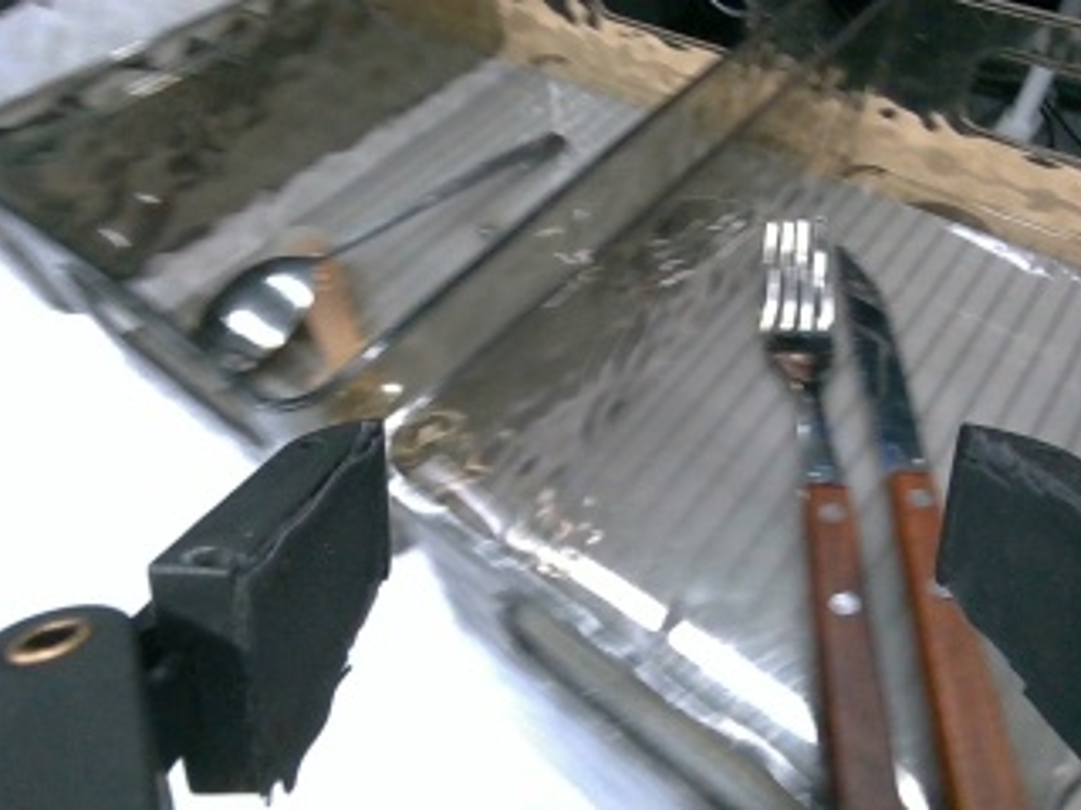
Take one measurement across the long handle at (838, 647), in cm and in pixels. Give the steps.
Physical size ≈ 1.3 cm
Opposite edges: (817, 651), (871, 643)
Apparent size = √((871 − 817)² + (651 − 643)²) = 55 px
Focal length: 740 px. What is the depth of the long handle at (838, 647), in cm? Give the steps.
Depth = focal length × physical size ÷ apparent size = 740 × 1.3 ÷ 55 = 17.5 cm
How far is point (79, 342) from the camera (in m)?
0.277
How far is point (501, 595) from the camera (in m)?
0.149
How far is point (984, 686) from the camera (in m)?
0.174
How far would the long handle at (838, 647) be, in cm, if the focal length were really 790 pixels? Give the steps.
Depth = focal length × physical size ÷ apparent size = 790 × 1.3 ÷ 55 = 18.7 cm
